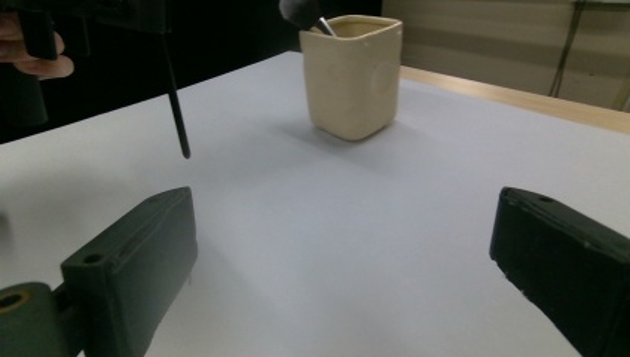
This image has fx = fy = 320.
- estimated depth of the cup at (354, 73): 29.5 cm.
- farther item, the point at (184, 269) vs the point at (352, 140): The point at (352, 140).
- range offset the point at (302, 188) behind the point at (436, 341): 12.0 cm.
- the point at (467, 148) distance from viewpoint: 31.7 cm.
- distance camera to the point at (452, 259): 21.5 cm.
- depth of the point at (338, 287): 20.7 cm.
